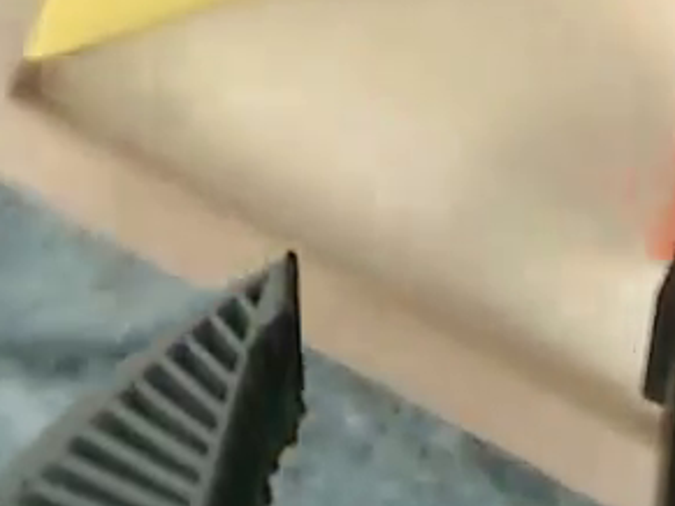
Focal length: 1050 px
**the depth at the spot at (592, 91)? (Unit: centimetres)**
roughly 12.1 centimetres

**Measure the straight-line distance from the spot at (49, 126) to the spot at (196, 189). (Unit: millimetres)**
roughly 19 millimetres

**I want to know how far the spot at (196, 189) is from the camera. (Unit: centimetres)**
roughly 13.0 centimetres

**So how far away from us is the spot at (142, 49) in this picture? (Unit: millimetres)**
roughly 125 millimetres

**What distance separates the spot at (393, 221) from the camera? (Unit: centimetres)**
roughly 12.9 centimetres

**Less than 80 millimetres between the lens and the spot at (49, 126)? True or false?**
false

